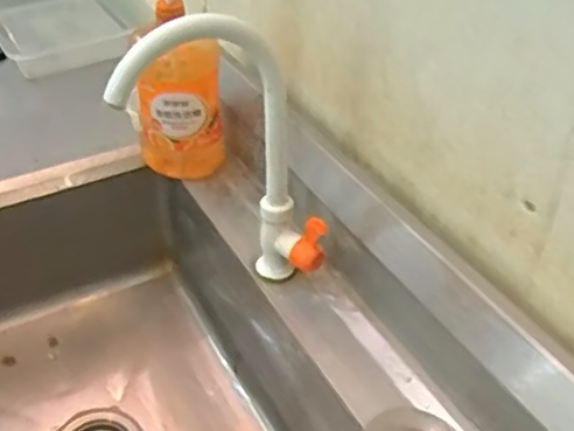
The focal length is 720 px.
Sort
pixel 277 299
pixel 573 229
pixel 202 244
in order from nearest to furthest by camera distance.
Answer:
pixel 573 229, pixel 277 299, pixel 202 244

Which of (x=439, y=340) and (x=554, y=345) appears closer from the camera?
(x=554, y=345)

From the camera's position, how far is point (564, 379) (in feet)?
1.875

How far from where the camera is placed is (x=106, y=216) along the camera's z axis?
96.3 centimetres

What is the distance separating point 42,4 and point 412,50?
3.582 feet

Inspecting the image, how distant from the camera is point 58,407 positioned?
903mm

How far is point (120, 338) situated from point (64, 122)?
1.594 ft

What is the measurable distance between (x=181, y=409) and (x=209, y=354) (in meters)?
0.087

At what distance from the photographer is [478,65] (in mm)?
598

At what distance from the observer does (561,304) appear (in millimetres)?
599

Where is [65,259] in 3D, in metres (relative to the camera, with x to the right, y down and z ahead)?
(-0.308, 0.062, 0.975)

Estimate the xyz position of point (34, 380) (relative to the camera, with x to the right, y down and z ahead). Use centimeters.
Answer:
(-33.4, 21.7, 93.1)

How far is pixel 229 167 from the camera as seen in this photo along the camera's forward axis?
0.973 m

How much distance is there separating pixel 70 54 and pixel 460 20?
0.856m

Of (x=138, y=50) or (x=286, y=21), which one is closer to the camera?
(x=138, y=50)

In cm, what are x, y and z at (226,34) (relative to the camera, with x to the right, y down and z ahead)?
(-5.3, -15.5, 61.0)

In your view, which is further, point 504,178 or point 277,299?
point 277,299

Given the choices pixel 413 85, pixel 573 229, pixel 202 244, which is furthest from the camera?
pixel 202 244

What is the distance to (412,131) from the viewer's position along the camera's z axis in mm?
690

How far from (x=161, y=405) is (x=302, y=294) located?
0.858 feet

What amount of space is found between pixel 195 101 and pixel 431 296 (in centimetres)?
36.6

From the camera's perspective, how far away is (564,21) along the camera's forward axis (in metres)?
0.517

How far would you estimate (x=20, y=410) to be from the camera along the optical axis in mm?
897
